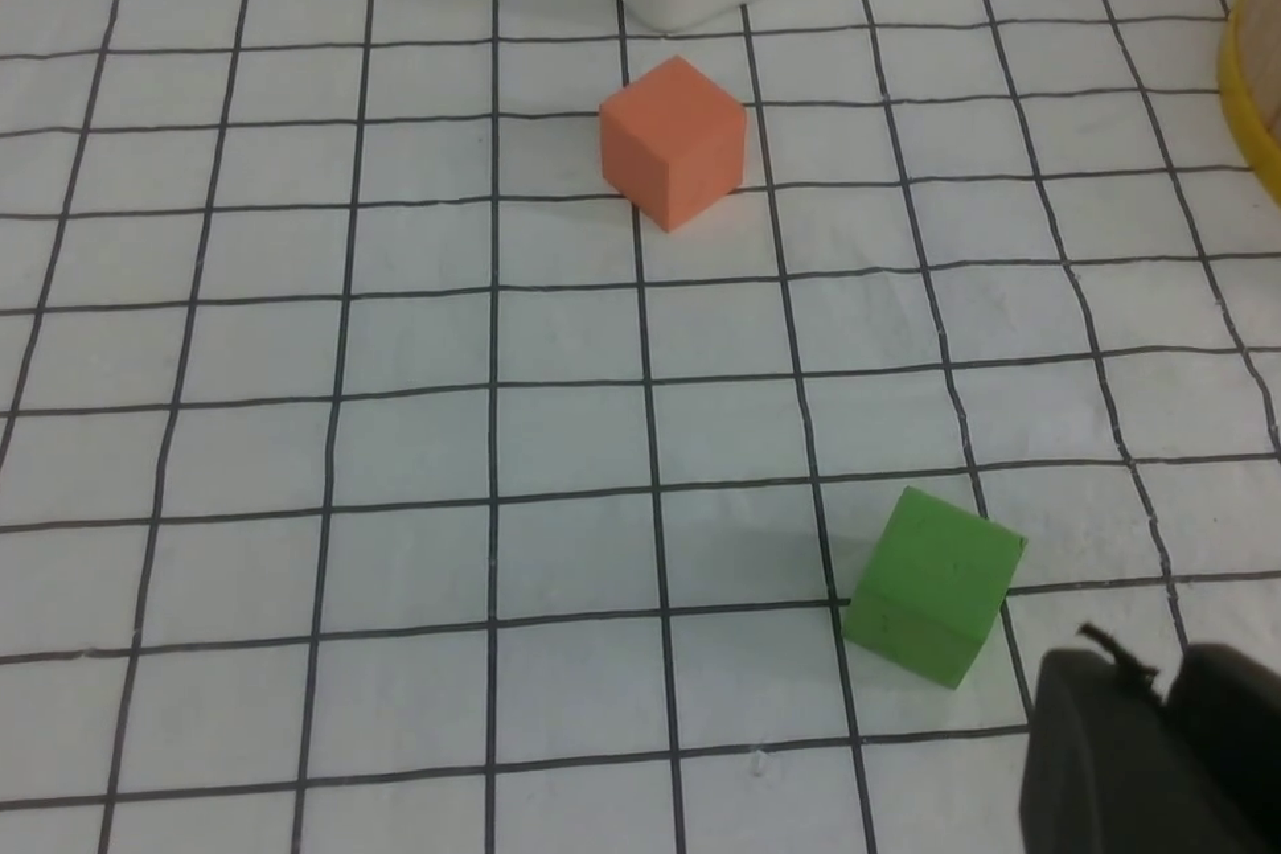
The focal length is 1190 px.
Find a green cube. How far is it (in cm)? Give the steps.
Location: (943, 562)
Edges: (898, 662), (968, 513)
Apparent span = √((968 - 898)² + (662 - 513)²) = 165 px
Real span ≈ 4.6 cm
Depth = focal length × real span / apparent span = 1190 × 4.6 / 165 = 33.2 cm
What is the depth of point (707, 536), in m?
0.35
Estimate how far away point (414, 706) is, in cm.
32.1
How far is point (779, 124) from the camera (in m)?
0.44
